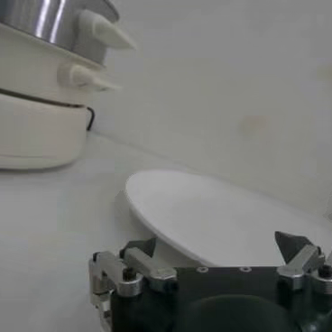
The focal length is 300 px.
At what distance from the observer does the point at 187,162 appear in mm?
726

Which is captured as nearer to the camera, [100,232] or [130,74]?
[100,232]

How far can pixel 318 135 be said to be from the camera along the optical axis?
0.680 m

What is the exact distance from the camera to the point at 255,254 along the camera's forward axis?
1.069 ft

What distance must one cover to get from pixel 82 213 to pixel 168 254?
0.102 m

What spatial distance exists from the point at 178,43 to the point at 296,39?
0.271 meters

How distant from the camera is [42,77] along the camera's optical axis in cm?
33.4

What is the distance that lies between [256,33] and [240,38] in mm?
38

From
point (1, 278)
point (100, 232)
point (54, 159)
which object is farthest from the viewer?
point (54, 159)

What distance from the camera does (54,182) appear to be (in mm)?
377

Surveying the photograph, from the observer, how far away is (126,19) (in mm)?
689

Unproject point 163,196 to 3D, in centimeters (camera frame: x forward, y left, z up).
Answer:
(40.6, 0.2, -4.2)

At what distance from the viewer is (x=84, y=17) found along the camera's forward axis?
13.37 inches

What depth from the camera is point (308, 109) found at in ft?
2.211

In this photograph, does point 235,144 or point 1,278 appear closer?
point 1,278

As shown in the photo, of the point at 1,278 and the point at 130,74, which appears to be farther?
the point at 130,74

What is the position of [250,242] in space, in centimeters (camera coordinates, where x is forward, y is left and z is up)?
(35.8, -10.4, -9.4)

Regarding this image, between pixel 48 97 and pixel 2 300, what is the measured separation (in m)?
0.232

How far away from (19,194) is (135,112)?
44.0 centimetres

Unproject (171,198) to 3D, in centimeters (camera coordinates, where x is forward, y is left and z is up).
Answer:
(41.6, -0.8, -4.5)

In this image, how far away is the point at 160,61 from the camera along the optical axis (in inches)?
27.51

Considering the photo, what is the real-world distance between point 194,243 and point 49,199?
0.512ft

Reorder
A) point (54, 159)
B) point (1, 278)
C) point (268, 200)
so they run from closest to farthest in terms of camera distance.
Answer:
point (1, 278)
point (54, 159)
point (268, 200)
